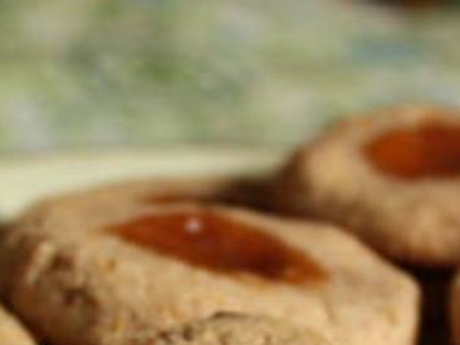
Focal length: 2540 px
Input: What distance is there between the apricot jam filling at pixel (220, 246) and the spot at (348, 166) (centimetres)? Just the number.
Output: 3.6
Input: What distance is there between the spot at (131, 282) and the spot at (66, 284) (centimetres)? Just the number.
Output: 0.9
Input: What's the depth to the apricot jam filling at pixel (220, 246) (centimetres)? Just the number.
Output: 33.7
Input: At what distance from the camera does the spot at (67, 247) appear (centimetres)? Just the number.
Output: 33.0
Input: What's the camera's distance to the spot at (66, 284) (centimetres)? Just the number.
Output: 32.7
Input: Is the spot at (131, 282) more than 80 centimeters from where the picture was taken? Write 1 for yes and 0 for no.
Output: 0
